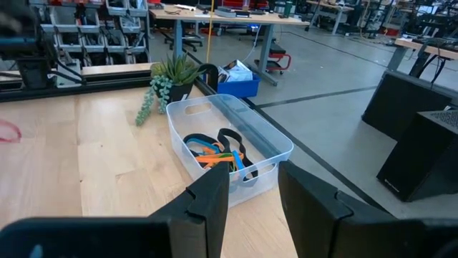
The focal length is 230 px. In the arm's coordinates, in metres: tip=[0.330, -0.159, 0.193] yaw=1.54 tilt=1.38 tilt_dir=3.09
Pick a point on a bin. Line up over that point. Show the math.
Bin: at (225, 114)
Going straight down, the gripper lands: below the picture
Error right in the picture: about -0.006 m
Error up in the picture: about 0.367 m
Picture right, in the arm's axes = (cos(yaw), sin(yaw)) = (cos(1.54), sin(1.54)) = (0.031, 1.000)
Picture up, in the arm's axes = (-sin(yaw), cos(yaw)) = (-1.000, 0.031)
Move = error right * picture right + error up * picture up = -0.006 * (0.031, 1.000) + 0.367 * (-1.000, 0.031) = (-0.367, 0.005) m
Goal = tip + move = (0.330, -0.159) + (-0.367, 0.005) = (-0.037, -0.154) m
Distance to move = sqrt((-0.367)^2 + 0.005^2) = 0.367 m
Lined up before the move (within 0.02 m)? 0.367 >= 0.02, so no
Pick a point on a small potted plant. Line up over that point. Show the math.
Small potted plant: at (174, 74)
Going straight down, the gripper lands: below the picture
Error right in the picture: about -0.126 m
Error up in the picture: about 0.418 m
Picture right, in the arm's axes = (cos(yaw), sin(yaw)) = (cos(1.54), sin(1.54)) = (0.031, 1.000)
Picture up, in the arm's axes = (-sin(yaw), cos(yaw)) = (-1.000, 0.031)
Move = error right * picture right + error up * picture up = -0.126 * (0.031, 1.000) + 0.418 * (-1.000, 0.031) = (-0.422, -0.113) m
Goal = tip + move = (0.330, -0.159) + (-0.422, -0.113) = (-0.092, -0.272) m
Distance to move = sqrt((-0.422)^2 + (-0.113)^2) = 0.437 m
Lined up before the move (within 0.02 m)? 0.437 >= 0.02, so no
